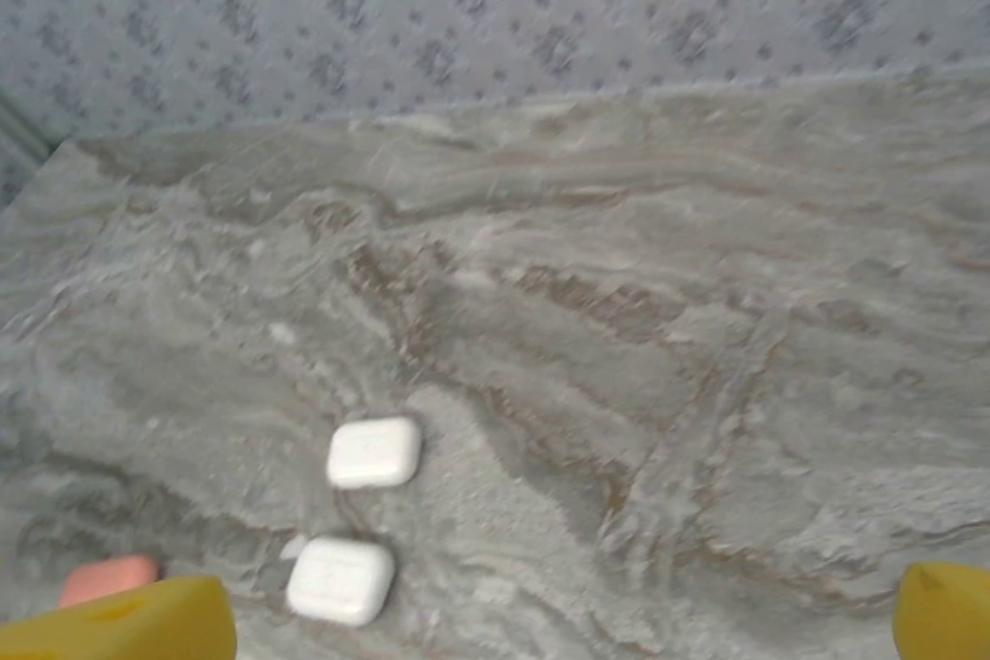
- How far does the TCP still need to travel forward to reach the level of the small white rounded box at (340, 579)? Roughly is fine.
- About 21 cm
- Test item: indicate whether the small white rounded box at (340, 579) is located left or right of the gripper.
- Left
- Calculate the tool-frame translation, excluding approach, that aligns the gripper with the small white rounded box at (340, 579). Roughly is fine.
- Left by 12 cm / down by 21 cm
